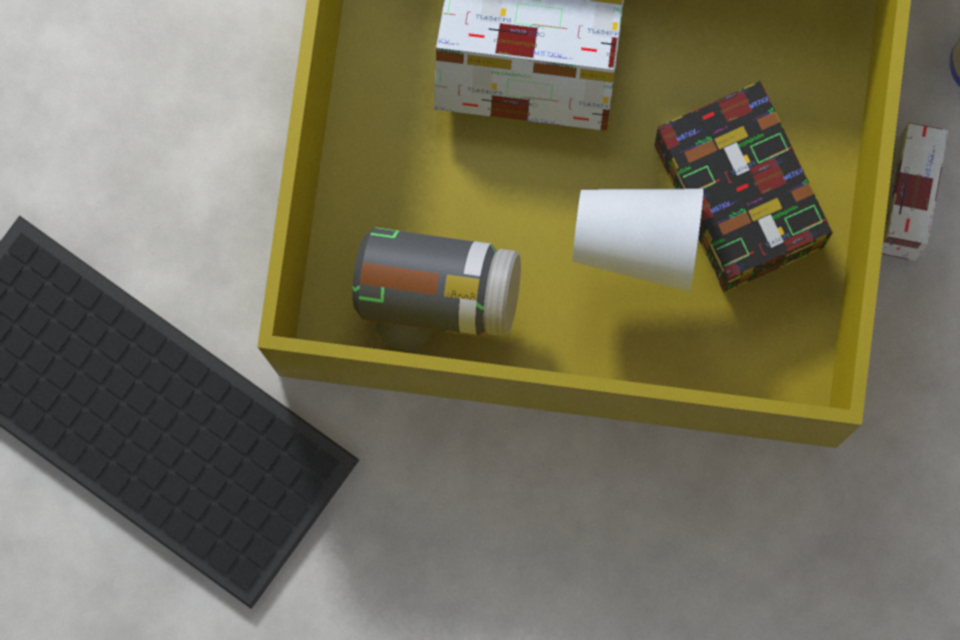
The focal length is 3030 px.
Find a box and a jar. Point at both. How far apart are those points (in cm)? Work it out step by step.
Box: at (744, 186), depth ~ 210.6 cm
Jar: at (436, 283), depth ~ 206.9 cm
Difference in the image plane ~ 22.4 cm
Depth difference = 210.6 - 206.9 = 3.7 cm
Distance = sqrt(difference in the image plane**2 + depth difference**2) = sqrt(22.4**2 + 3.7**2) = 22.7 cm
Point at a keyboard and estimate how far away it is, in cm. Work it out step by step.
Pixel: (155, 420)
Edge pixels: (82, 485), (189, 337)
Apparent size = sqrt((189 - 82)**2 + (485 - 337)**2) = 183 px
Actual size ~ 12.9 cm
Distance = focal length * actual size / apparent size = 3030 * 12.9 / 183 = 213.6 cm
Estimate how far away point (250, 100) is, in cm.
219.4
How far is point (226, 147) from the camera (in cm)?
219.0
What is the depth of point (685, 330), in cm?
216.3
